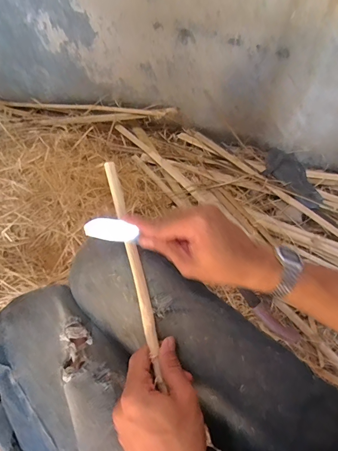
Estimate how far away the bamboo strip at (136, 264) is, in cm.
36.5
